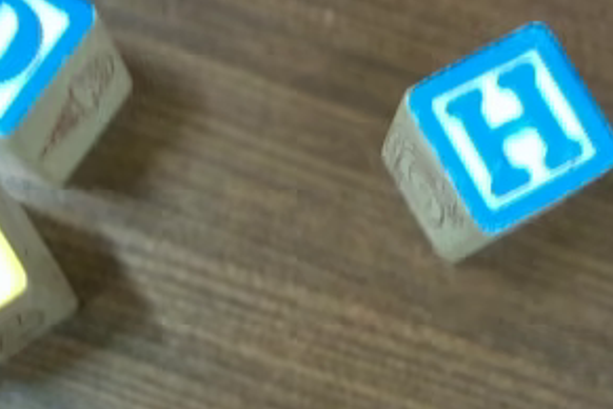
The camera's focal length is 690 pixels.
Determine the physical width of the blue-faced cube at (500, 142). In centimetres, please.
Around 3.9 cm across.

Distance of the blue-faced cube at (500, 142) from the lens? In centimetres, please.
Roughly 12.2 cm from the viewpoint.

